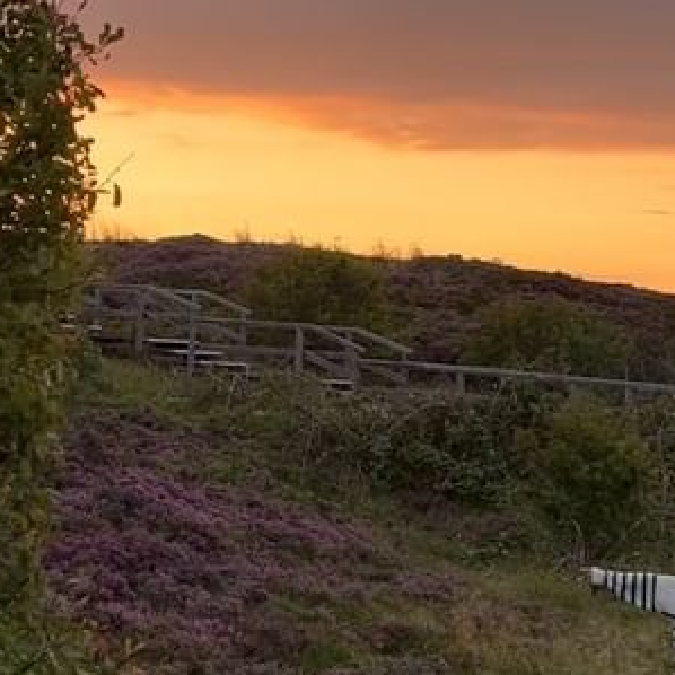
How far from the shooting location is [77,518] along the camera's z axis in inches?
763

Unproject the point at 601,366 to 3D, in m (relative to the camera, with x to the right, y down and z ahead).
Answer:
(4.90, 0.54, 34.31)

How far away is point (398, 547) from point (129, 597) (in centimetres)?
606

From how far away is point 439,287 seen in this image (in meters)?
49.0

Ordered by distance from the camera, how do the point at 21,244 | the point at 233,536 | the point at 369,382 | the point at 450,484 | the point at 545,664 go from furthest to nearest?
the point at 369,382 > the point at 450,484 > the point at 233,536 > the point at 545,664 > the point at 21,244

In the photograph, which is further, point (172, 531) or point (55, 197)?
point (172, 531)

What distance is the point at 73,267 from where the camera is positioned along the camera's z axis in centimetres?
612

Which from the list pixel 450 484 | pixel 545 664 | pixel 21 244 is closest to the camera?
pixel 21 244

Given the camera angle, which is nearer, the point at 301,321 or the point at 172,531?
the point at 172,531

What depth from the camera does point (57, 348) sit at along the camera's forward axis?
6.23 metres

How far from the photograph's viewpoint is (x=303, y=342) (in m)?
35.4

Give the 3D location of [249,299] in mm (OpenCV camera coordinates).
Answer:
(-1855, -809, 38659)

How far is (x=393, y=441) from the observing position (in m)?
26.4

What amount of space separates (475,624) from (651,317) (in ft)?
83.6

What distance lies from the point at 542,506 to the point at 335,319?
13.3m

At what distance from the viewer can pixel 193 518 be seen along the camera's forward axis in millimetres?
20306

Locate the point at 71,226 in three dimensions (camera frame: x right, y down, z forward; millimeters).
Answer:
(-898, -372, 6159)

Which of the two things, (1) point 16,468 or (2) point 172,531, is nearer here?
(1) point 16,468

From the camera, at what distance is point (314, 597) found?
18.7 m

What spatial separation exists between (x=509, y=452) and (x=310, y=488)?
117 inches

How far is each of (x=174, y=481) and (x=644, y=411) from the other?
29.8 ft

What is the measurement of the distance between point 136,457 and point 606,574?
47.2ft

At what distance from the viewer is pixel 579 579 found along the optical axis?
73.8 feet
